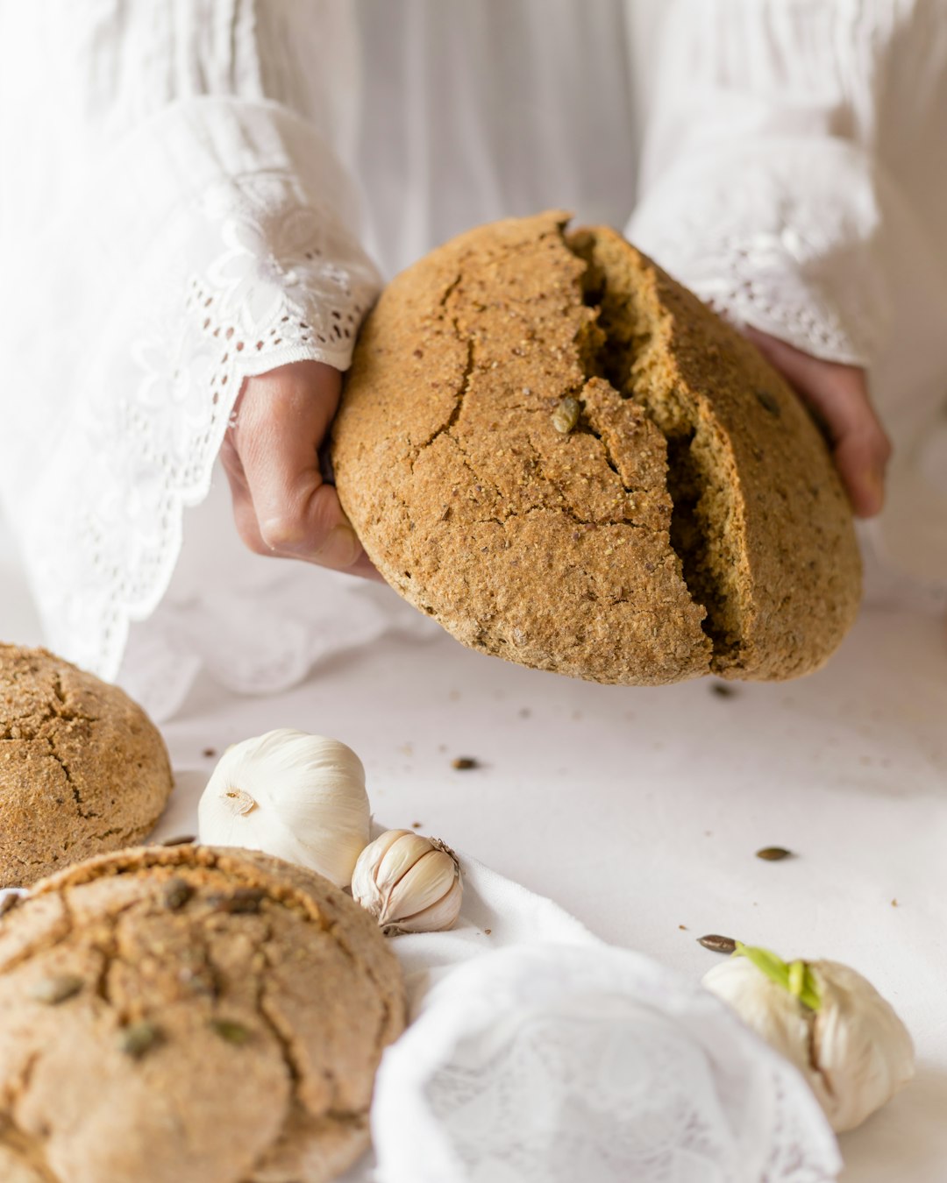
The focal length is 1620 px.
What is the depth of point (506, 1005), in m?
0.455
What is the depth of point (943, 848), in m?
0.645
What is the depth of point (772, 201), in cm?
75.4
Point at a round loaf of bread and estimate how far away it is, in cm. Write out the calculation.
Location: (592, 467)
Endpoints: (368, 318), (841, 634)
Apparent size = sqrt((841 - 368)^2 + (634 - 318)^2) = 569 px
Actual size ≈ 21.0 cm
Distance = focal length * actual size / apparent size = 1620 * 21.0 / 569 = 59.8 cm
